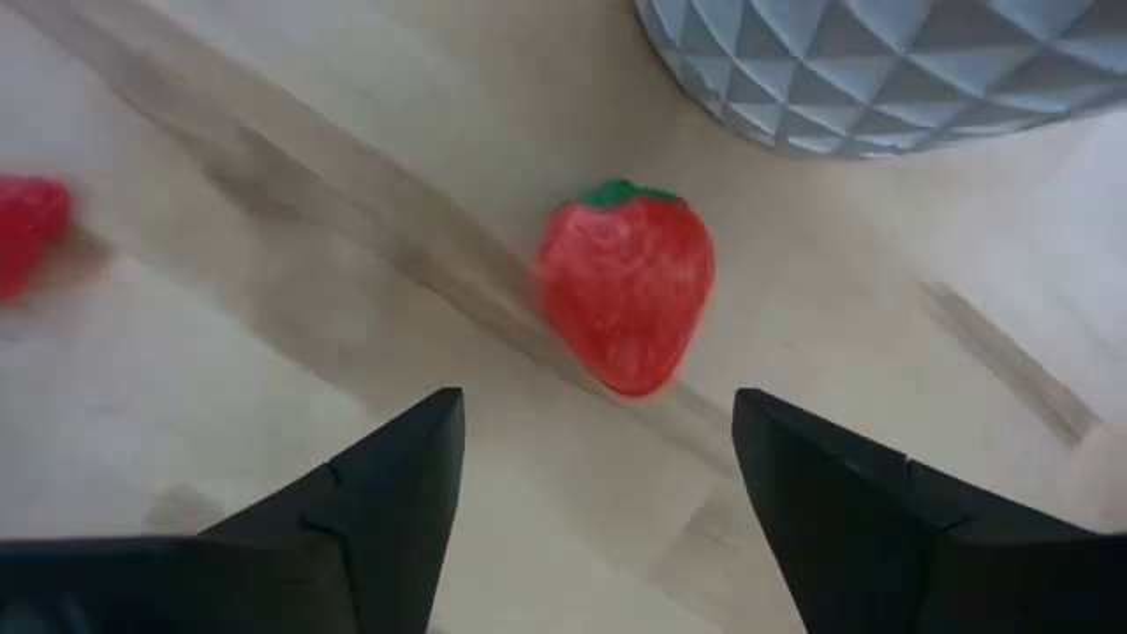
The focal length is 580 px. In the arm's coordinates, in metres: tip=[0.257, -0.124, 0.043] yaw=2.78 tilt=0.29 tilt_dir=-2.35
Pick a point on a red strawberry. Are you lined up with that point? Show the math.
Red strawberry: at (626, 307)
Spot straight below the gripper: (573, 362)
Gap right in the picture: about 0.007 m
Gap up in the picture: about 0.019 m
Picture right, in the arm's axes = (cos(yaw), sin(yaw)) = (cos(2.78), sin(2.78)) = (-0.935, 0.354)
Picture up, in the arm's axes = (-sin(yaw), cos(yaw)) = (-0.354, -0.935)
Move = gap right * picture right + gap up * picture up = 0.007 * (-0.935, 0.354) + 0.019 * (-0.354, -0.935) = (-0.013, -0.015) m
Goal = tip + move = (0.257, -0.124) + (-0.013, -0.015) = (0.244, -0.139) m
Length of the move = sqrt((-0.013)^2 + (-0.015)^2) = 0.01985 m
Lined up (within 0.02 m)? 0.01985 < 0.02, so yes
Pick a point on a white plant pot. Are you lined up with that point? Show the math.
White plant pot: at (881, 62)
Spot straight below the gripper: (573, 362)
Gap right in the picture: about 0.044 m
Gap up in the picture: about 0.064 m
Picture right, in the arm's axes = (cos(yaw), sin(yaw)) = (cos(2.78), sin(2.78)) = (-0.935, 0.354)
Picture up, in the arm's axes = (-sin(yaw), cos(yaw)) = (-0.354, -0.935)
Move = gap right * picture right + gap up * picture up = 0.044 * (-0.935, 0.354) + 0.064 * (-0.354, -0.935) = (-0.064, -0.044) m
Goal = tip + move = (0.257, -0.124) + (-0.064, -0.044) = (0.193, -0.168) m
Length of the move = sqrt((-0.064)^2 + (-0.044)^2) = 0.078 m
Lined up (within 0.02 m)? 0.078 >= 0.02, so no
